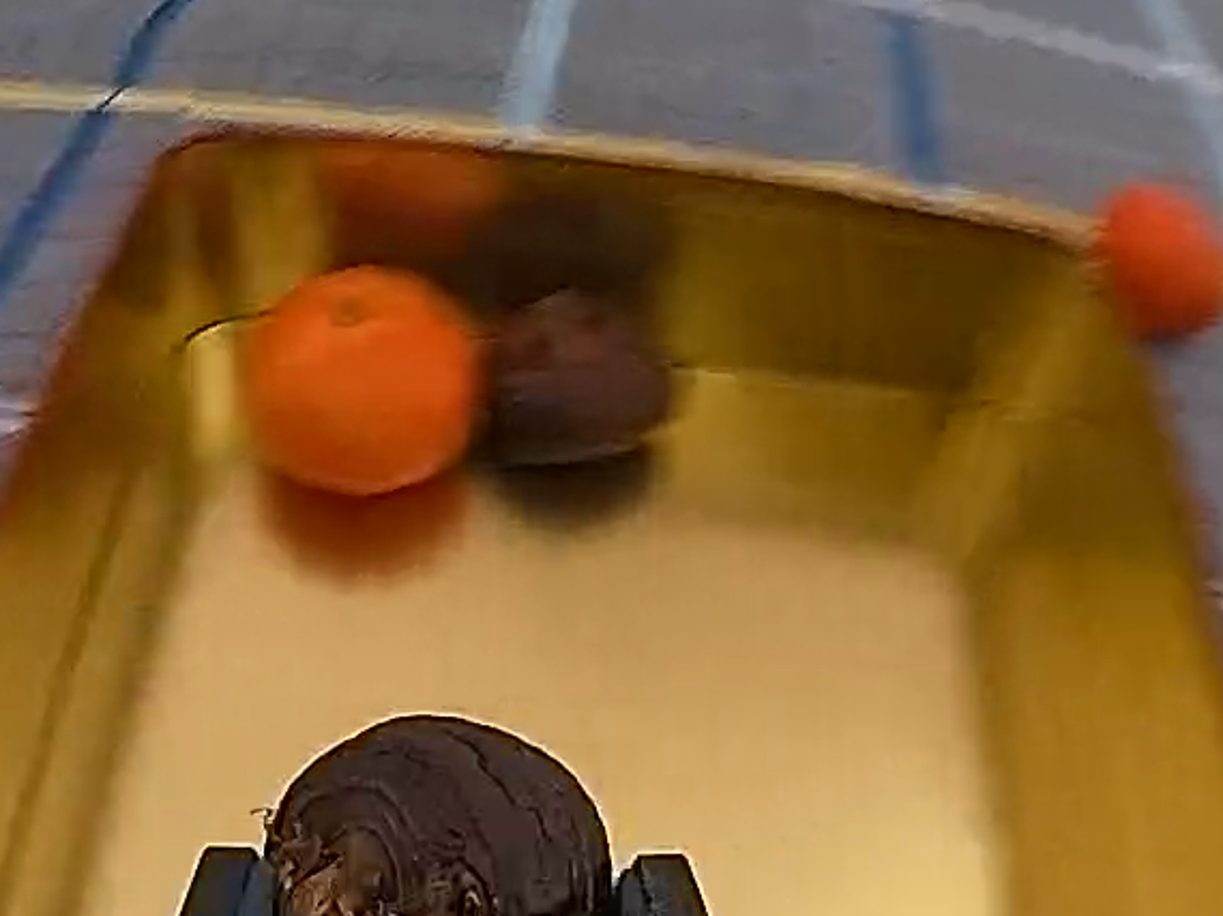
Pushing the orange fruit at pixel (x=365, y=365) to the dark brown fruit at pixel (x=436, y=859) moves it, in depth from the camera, closer
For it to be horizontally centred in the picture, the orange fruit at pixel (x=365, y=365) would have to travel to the right.
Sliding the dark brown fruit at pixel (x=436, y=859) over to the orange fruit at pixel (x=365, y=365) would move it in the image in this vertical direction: up.
